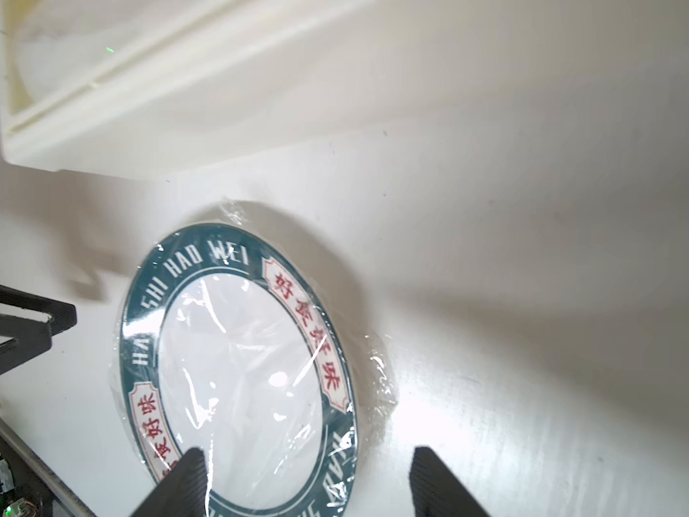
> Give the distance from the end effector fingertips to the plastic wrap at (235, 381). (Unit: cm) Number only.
9.6
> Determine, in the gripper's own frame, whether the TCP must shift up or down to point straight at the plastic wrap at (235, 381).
down
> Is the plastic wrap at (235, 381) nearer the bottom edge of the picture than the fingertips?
no
